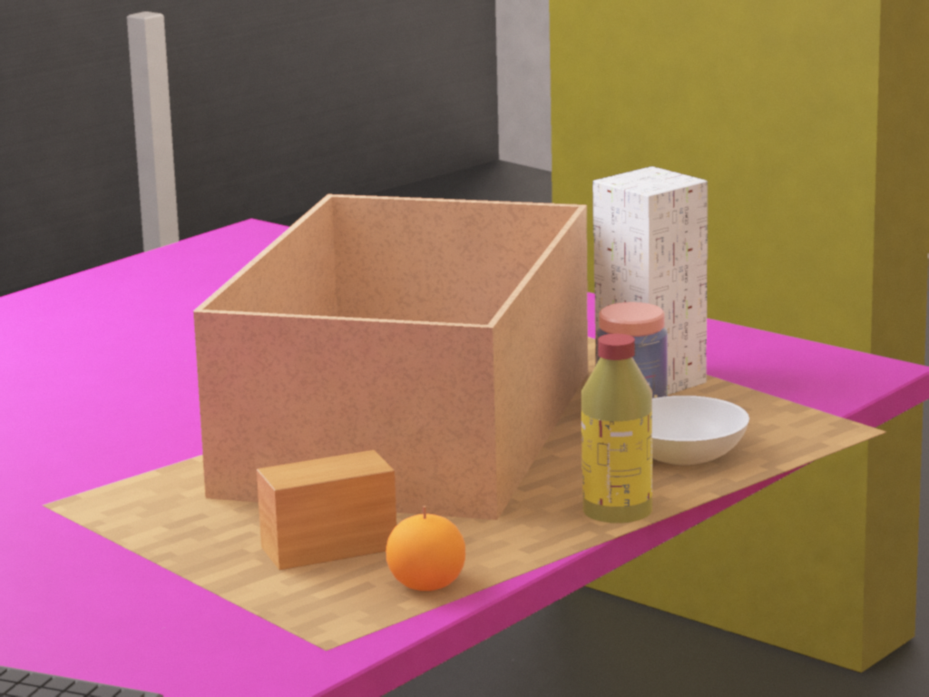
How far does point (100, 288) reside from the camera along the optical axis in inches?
105.57

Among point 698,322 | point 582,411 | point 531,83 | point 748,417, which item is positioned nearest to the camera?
point 582,411

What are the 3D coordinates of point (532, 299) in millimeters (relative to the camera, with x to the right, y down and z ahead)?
(60, -42, 2106)

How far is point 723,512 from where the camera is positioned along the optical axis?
3.588 metres

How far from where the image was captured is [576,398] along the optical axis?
90.38 inches

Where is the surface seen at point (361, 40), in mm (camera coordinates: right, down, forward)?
(-257, -768, 6002)

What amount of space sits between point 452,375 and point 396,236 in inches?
15.93

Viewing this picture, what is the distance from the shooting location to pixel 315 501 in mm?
1926

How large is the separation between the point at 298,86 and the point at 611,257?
145.46 inches

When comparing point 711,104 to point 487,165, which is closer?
point 711,104

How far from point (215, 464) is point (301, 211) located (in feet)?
12.946

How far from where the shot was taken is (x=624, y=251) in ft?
7.422

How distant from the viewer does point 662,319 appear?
219.7 centimetres

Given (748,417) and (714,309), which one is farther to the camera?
(714,309)

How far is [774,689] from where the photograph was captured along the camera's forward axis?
3464 mm

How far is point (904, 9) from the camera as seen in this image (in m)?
3.236

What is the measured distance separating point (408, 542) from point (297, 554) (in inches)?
4.65

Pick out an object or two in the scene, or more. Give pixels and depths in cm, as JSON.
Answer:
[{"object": "block", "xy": [326, 509], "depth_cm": 193.2}, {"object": "bottle", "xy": [617, 436], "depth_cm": 198.1}]
